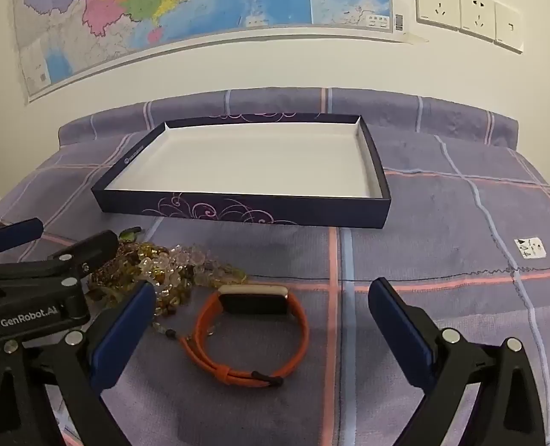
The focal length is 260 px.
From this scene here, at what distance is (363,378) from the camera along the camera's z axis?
0.126 meters

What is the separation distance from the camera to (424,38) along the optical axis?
1.000 feet

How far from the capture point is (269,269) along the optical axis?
0.631 ft

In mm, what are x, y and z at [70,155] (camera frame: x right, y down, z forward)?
(-400, -128, 388)

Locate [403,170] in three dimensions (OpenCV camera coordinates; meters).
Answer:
(0.150, -0.059, 0.275)

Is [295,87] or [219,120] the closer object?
[219,120]

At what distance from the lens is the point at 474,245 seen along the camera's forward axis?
0.608ft

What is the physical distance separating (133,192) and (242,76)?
299 millimetres

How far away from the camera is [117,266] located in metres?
0.181

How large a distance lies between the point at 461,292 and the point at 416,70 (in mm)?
380

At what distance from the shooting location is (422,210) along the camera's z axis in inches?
8.82

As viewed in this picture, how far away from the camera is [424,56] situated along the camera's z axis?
0.327 meters

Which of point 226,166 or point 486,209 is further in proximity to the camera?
point 226,166

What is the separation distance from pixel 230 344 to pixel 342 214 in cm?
12.9

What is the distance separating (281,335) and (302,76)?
1.311ft

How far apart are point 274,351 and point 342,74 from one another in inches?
16.42

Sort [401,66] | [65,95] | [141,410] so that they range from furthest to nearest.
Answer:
[65,95] → [401,66] → [141,410]

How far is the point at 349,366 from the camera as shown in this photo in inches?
5.25

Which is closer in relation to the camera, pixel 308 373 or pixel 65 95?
pixel 308 373

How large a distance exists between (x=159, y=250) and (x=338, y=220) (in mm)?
146

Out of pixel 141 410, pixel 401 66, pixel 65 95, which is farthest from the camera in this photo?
pixel 65 95

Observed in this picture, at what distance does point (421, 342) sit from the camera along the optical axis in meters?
0.066

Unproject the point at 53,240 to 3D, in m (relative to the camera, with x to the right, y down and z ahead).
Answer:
(-0.253, 0.025, 0.221)
